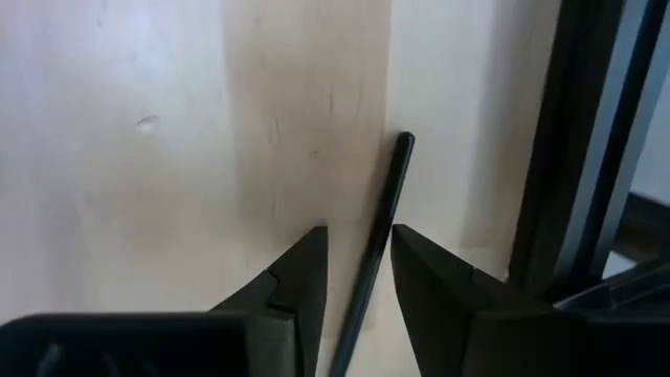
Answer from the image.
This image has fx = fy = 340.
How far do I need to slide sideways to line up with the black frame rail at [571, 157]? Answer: 2.4 inches to the right
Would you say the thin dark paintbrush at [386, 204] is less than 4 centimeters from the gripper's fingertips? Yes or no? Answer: Yes
